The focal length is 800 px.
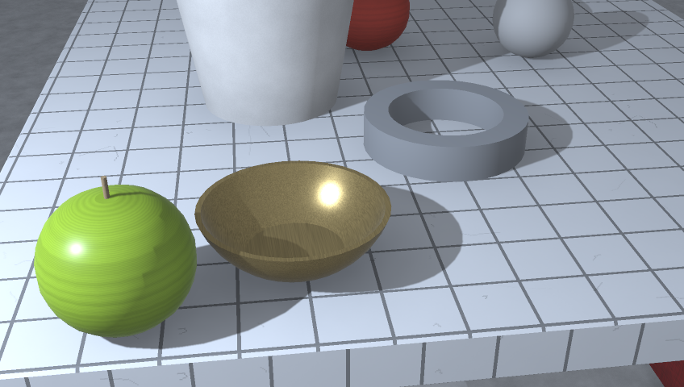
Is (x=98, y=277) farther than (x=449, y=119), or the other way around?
(x=449, y=119)

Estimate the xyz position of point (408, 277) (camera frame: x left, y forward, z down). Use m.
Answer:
(-0.034, 0.407, 0.043)

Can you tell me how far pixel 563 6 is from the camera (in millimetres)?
644

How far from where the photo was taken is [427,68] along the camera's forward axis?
2.175 ft

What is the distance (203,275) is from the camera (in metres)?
0.410

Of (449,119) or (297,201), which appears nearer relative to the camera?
(297,201)

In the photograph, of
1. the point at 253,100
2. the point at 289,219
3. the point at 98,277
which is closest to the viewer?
the point at 98,277

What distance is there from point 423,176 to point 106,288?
227 millimetres

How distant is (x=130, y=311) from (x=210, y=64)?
0.253m

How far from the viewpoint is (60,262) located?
13.08 inches

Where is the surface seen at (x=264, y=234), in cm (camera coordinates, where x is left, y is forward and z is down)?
(4.2, 43.6, 2.2)

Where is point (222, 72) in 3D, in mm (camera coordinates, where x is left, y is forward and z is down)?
(82, 546, -83)

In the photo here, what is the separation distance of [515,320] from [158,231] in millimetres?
170

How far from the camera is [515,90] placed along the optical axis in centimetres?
62.1

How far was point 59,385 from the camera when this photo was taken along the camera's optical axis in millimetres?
352

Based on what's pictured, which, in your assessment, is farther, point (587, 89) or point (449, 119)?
point (587, 89)

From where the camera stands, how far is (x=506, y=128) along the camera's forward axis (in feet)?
1.656

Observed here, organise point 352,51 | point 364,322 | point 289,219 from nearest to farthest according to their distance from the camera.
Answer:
point 364,322 < point 289,219 < point 352,51

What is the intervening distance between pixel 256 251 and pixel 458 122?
0.213 meters

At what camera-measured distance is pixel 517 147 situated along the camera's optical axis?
0.505m

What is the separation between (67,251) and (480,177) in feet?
0.856

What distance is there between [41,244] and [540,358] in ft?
0.766

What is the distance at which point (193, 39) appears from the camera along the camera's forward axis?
550 millimetres
